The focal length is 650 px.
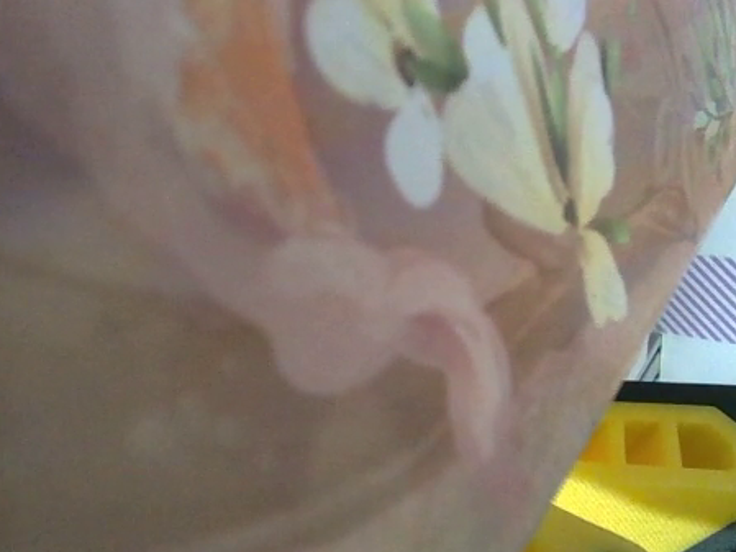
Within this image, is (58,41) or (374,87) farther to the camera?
(374,87)

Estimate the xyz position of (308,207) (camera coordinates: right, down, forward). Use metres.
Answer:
(-0.005, -0.006, 0.054)

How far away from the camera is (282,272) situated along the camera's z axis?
0.169 feet

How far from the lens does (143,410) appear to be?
0.139 feet

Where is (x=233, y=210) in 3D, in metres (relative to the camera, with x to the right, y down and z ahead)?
(-0.010, -0.005, 0.048)

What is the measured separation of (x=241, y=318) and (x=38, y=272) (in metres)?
0.015

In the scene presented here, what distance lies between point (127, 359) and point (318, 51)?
0.030m

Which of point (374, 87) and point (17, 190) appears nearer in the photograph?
point (17, 190)

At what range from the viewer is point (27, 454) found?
1.44 inches

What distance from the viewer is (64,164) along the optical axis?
3.8 cm

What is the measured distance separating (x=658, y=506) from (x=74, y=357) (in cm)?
13.0

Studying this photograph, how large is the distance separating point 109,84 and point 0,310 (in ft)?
0.050

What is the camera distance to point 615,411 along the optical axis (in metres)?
0.142

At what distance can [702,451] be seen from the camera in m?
0.139

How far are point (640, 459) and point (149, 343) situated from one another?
0.413 ft

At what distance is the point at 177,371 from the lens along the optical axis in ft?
0.146

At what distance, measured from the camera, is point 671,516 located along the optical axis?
0.137 m

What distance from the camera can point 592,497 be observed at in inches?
5.36

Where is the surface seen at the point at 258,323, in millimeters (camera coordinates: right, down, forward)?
(-8, 4, 50)
